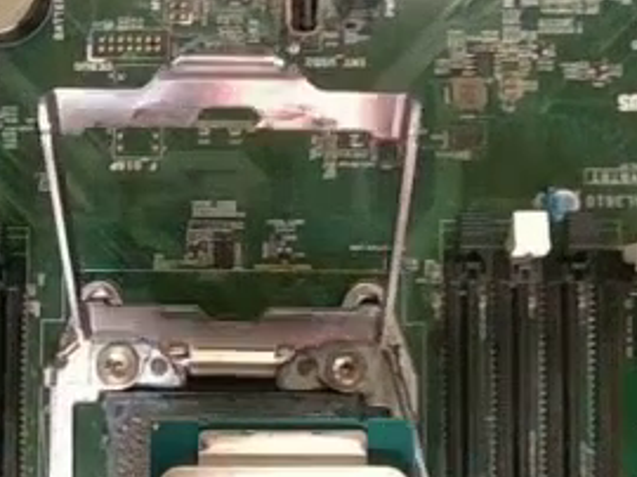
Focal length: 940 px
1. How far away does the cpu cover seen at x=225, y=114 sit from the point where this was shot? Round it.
Maybe 0.19 metres.
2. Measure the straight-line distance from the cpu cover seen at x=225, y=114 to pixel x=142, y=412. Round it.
Around 0.06 metres.
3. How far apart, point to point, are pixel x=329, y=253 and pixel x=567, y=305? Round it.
They're about 0.05 metres apart.
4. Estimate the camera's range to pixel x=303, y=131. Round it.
The camera is 0.20 metres from pixel x=303, y=131.
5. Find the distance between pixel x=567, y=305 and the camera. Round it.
Depth: 0.20 metres.
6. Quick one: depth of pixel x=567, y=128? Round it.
It's roughly 0.20 metres from the lens.
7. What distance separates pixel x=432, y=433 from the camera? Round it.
Roughly 0.20 metres from the viewpoint.
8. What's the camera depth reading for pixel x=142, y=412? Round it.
The camera is 0.19 metres from pixel x=142, y=412.
